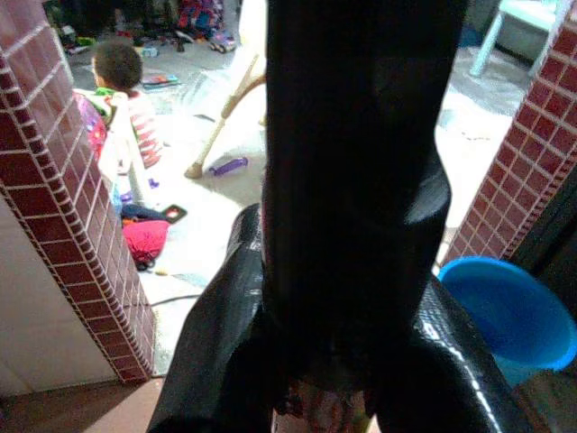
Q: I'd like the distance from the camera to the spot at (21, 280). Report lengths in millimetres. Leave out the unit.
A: 587
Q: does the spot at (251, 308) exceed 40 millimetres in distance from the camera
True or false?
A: true
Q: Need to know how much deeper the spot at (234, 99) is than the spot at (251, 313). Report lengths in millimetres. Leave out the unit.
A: 1167
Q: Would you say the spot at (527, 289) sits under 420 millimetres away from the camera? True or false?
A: false
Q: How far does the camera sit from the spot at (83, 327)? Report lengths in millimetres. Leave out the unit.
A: 690
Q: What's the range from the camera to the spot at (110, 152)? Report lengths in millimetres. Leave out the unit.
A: 887
